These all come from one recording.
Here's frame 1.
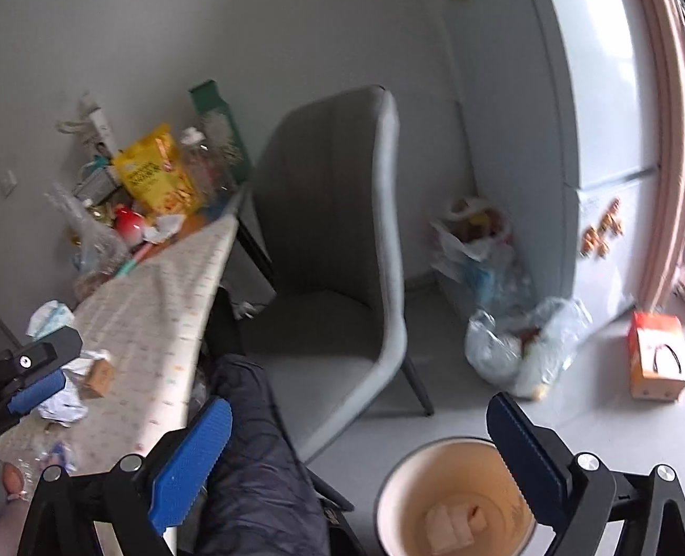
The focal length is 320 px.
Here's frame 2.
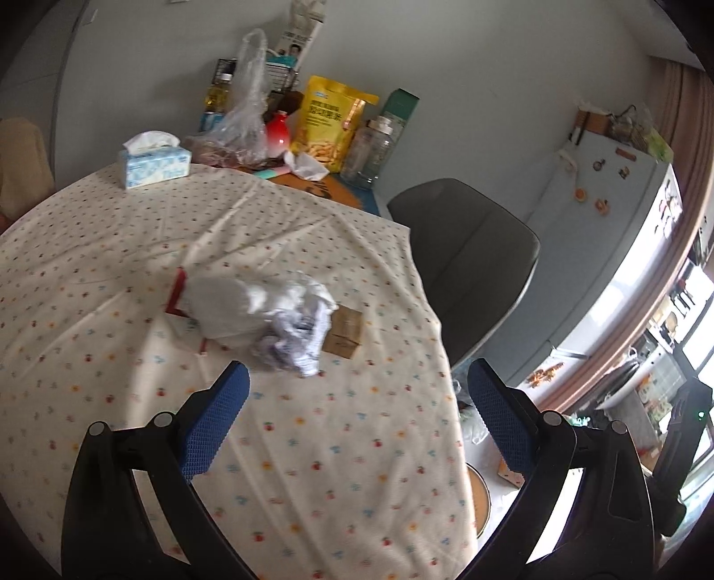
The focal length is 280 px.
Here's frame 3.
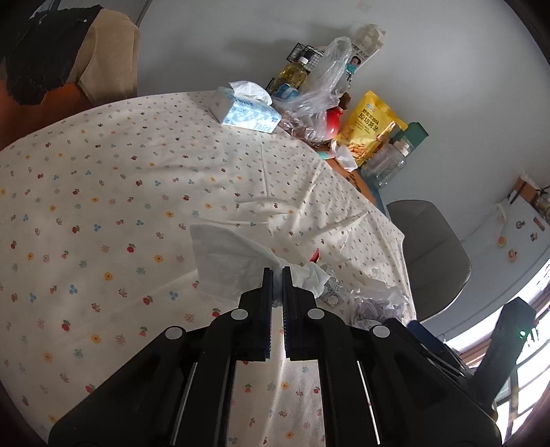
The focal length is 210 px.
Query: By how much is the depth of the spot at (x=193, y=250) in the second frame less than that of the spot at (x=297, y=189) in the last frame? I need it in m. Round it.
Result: 0.07 m
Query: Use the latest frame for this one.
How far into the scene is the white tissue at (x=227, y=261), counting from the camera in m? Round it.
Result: roughly 0.13 m
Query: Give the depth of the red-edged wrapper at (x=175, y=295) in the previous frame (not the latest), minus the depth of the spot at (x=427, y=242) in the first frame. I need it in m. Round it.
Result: -1.02 m
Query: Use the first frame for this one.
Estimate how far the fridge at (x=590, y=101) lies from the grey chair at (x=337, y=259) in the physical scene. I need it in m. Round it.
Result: roughly 0.70 m
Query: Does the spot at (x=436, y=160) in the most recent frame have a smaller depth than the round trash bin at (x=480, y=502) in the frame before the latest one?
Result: no
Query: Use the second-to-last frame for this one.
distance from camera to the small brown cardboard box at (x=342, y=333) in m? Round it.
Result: roughly 0.25 m
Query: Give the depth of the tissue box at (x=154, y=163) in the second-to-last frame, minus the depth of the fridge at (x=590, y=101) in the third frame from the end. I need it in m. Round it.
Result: -0.11 m
